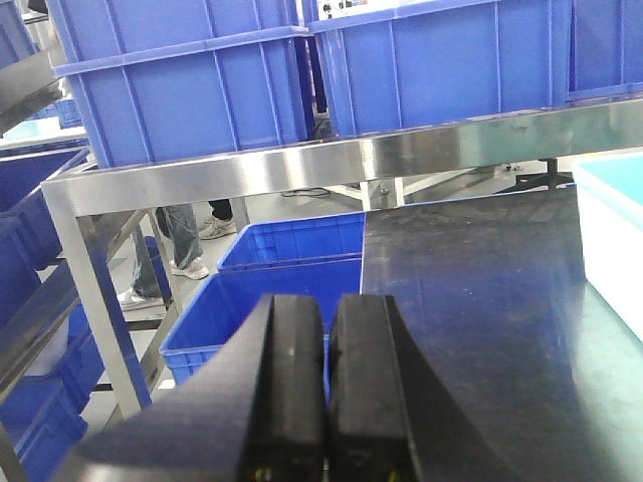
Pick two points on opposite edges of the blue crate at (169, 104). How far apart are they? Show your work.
True size: about 31.8 cm
Opposite edges: (83, 119), (299, 83)
Apparent size = sqrt((299 - 83)^2 + (119 - 83)^2) = 219 px
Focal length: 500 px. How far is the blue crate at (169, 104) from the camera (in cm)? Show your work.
Distance from the camera = focal length * true size / apparent size = 500 * 31.8 / 219 = 72.6 cm
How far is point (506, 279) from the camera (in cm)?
45.7
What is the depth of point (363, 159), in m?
0.65
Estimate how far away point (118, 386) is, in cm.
82.5
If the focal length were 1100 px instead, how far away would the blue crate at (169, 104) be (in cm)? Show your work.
Distance from the camera = focal length * true size / apparent size = 1100 * 31.8 / 219 = 159.7 cm
